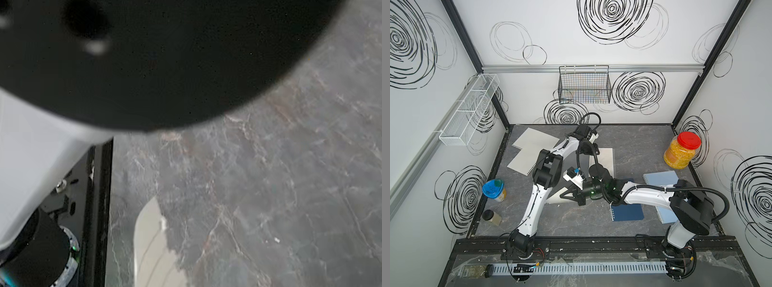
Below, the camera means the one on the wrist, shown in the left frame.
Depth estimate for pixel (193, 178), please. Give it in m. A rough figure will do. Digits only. 0.36
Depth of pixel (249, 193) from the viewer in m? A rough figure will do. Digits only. 0.33
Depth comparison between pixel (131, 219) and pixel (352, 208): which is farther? pixel (131, 219)
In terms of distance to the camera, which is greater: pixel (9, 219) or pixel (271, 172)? pixel (271, 172)
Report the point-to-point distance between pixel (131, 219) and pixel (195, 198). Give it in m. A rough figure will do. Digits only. 0.06
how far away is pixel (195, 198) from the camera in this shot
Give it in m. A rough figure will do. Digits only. 0.35
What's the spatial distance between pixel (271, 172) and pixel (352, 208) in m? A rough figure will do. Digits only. 0.07
